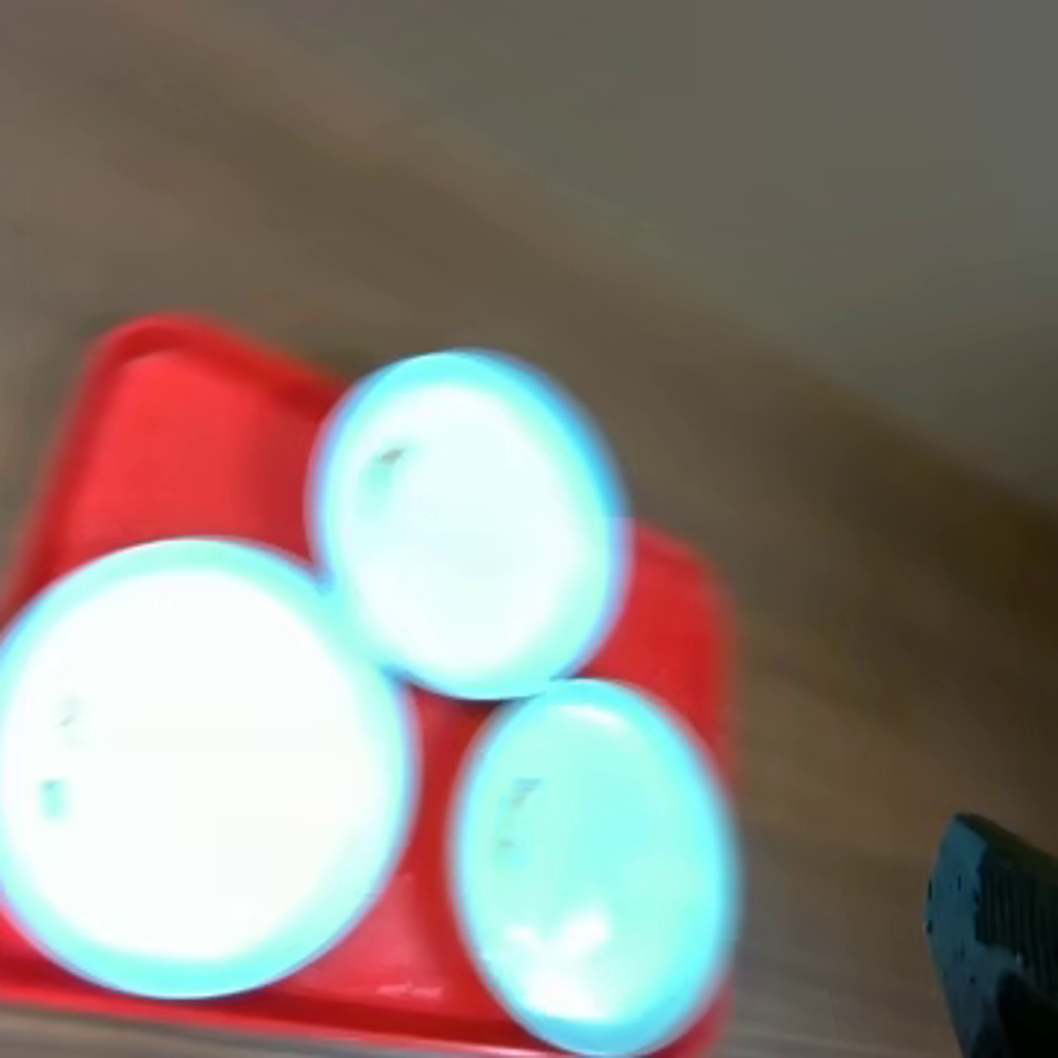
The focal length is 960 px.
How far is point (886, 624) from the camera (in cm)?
72.2
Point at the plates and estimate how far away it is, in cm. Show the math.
Position in the image: (195, 768)
Edges: (42, 601), (325, 950)
Size in the image = √((325 - 42)² + (950 - 601)²) = 449 px
Real size ≈ 18.5 cm
Depth = focal length × real size / size in the image = 960 × 18.5 / 449 = 39.6 cm
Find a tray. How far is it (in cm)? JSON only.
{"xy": [148, 383], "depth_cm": 44.6}
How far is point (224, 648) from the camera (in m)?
0.422
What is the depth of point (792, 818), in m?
0.599
